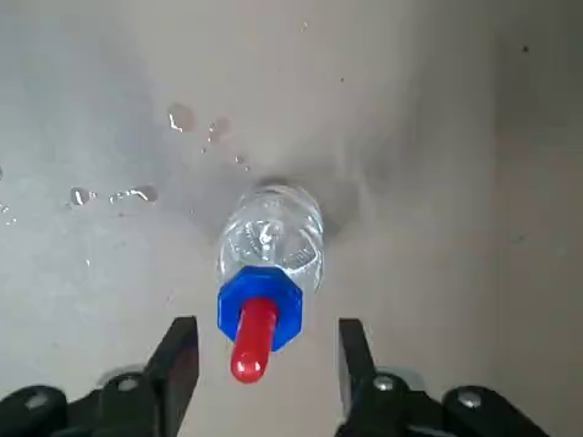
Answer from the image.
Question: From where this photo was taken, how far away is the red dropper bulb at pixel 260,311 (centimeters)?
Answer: 18.6 centimeters

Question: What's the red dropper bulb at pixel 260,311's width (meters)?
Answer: 0.014 meters

